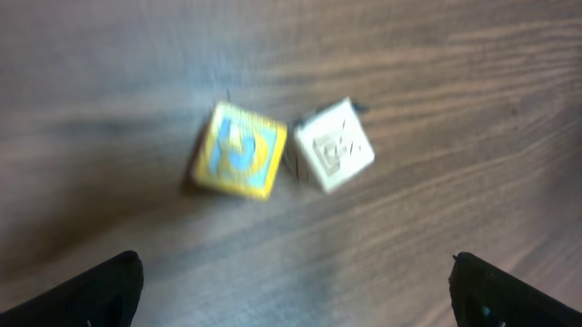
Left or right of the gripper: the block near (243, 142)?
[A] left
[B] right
A
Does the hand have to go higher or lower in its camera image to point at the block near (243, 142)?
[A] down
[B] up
B
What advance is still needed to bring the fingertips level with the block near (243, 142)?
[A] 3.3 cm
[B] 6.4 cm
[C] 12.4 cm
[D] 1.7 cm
A
